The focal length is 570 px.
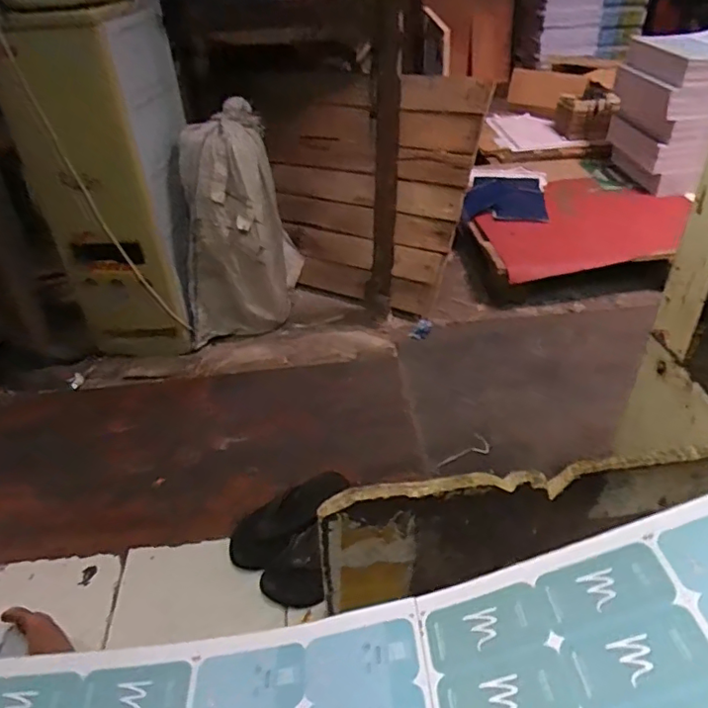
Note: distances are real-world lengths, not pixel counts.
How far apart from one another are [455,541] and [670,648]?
1.007ft

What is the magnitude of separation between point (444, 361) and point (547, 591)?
107.5 centimetres

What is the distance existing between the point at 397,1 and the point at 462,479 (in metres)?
1.028

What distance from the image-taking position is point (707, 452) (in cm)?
65.5

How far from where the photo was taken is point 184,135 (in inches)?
54.67

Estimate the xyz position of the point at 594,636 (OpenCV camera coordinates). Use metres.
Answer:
(0.175, 0.205, 0.418)

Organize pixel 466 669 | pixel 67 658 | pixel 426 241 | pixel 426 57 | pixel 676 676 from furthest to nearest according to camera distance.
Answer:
pixel 426 57
pixel 426 241
pixel 67 658
pixel 466 669
pixel 676 676

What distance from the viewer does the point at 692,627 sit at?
1.294 feet

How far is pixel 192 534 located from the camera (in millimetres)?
1259

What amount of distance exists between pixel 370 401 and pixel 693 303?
71.2 centimetres

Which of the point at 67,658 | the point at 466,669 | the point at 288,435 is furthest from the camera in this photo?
the point at 288,435

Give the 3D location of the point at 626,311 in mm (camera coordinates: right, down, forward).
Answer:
(874, -135, 1843)

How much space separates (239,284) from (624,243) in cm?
142.9

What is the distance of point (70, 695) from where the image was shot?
493mm

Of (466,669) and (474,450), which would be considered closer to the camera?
(466,669)

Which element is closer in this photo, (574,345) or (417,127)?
(417,127)

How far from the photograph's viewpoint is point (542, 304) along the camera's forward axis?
5.980ft

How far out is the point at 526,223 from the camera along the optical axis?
213.8 cm

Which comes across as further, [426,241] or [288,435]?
[426,241]

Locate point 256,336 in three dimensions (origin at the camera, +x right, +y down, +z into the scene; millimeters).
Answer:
(-281, -50, 1661)

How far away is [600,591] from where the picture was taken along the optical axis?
1.448 ft

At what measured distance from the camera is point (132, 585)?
1.054 m

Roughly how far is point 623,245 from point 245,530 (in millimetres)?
1739
